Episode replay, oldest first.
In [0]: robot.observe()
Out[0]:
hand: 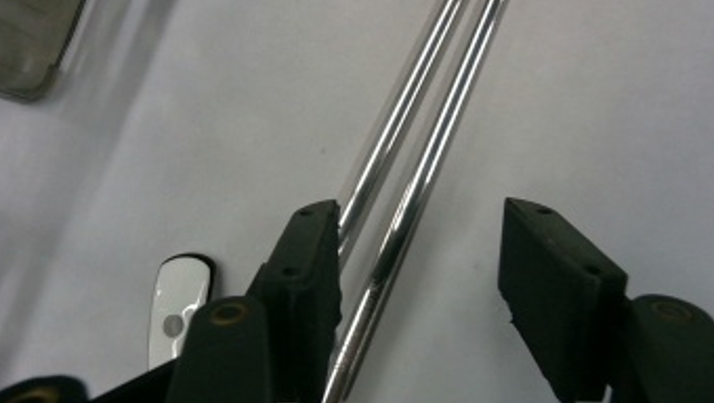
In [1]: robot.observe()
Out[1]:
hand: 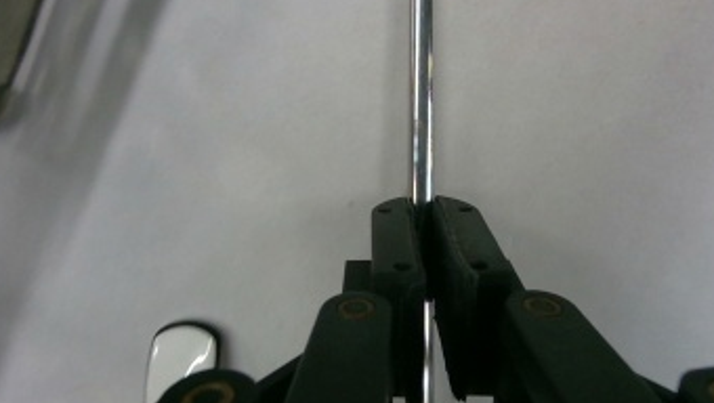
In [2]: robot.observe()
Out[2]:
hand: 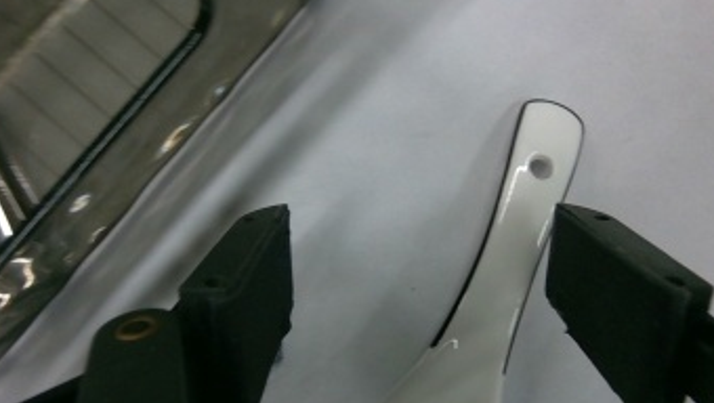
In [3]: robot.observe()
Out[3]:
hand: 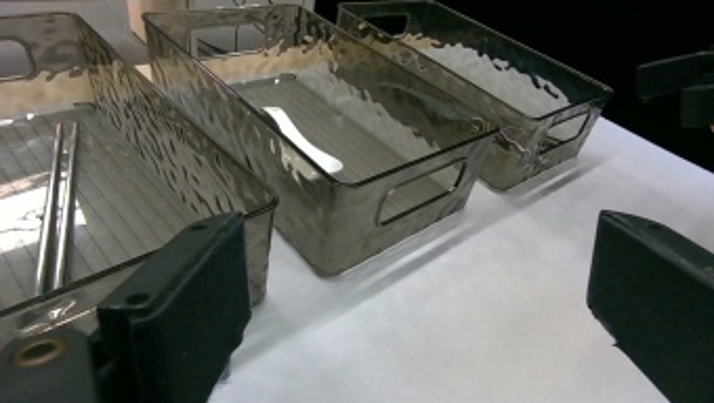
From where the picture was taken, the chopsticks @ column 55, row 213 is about 0.29 m away.
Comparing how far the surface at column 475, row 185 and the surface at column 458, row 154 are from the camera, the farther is the surface at column 475, row 185.
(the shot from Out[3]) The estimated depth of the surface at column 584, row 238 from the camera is 0.37 m.
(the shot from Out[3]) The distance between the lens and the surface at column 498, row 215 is 0.37 m.
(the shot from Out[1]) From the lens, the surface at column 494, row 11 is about 0.11 m away.
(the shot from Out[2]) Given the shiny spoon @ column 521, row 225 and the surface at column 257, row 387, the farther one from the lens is the shiny spoon @ column 521, row 225.
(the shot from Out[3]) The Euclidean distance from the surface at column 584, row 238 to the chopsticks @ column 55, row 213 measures 0.39 m.
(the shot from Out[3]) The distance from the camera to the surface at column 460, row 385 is 0.25 m.
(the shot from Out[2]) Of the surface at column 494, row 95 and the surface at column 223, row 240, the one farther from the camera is the surface at column 494, row 95.
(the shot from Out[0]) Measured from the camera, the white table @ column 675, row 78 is 0.13 m away.
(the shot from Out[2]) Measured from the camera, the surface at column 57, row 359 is 0.13 m away.
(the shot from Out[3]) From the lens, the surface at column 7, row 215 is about 0.29 m away.
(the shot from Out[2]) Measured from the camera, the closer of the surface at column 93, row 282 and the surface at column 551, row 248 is the surface at column 551, row 248.
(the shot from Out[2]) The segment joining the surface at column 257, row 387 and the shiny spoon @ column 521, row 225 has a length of 0.08 m.
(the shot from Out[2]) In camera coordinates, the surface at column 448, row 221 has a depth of 0.12 m.
